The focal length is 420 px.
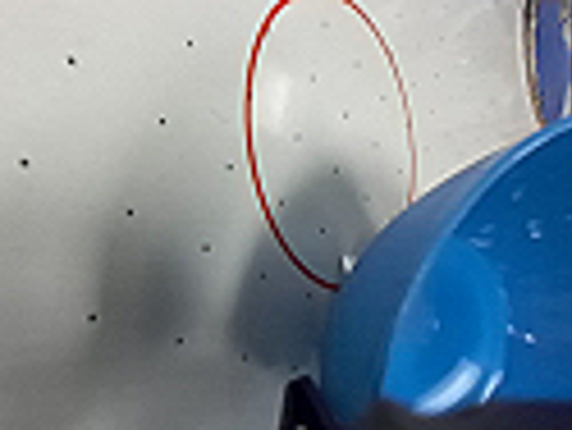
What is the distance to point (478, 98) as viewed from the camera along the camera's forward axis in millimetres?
303

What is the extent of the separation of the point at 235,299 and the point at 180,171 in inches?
1.61

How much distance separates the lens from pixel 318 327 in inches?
5.96

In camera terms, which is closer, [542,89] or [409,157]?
[409,157]

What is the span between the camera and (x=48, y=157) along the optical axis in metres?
0.08

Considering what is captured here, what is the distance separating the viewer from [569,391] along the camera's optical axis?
0.586ft

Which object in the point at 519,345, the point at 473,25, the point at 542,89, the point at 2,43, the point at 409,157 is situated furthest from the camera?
the point at 542,89

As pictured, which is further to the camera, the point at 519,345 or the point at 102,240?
the point at 519,345

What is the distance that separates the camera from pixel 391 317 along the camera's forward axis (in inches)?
3.61

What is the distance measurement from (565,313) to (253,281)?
0.444 feet

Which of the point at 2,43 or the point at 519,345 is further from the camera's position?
the point at 519,345

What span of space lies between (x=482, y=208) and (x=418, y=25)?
0.12 metres

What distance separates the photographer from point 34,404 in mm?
79

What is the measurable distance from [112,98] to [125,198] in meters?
0.02

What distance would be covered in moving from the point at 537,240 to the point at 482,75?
18.6cm

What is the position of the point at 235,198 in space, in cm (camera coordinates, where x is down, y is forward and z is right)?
(-0.5, 12.4, -1.5)

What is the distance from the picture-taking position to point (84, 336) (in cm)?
8.7

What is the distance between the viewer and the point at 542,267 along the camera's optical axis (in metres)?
0.18

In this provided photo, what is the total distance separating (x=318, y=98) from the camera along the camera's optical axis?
0.521 feet

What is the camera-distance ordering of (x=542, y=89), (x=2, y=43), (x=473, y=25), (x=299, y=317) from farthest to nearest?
(x=542, y=89)
(x=473, y=25)
(x=299, y=317)
(x=2, y=43)

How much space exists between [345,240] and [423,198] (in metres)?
0.05

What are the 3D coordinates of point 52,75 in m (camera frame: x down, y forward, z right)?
(-0.030, 0.085, -0.050)

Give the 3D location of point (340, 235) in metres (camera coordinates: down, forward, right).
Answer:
(0.008, 0.165, 0.021)
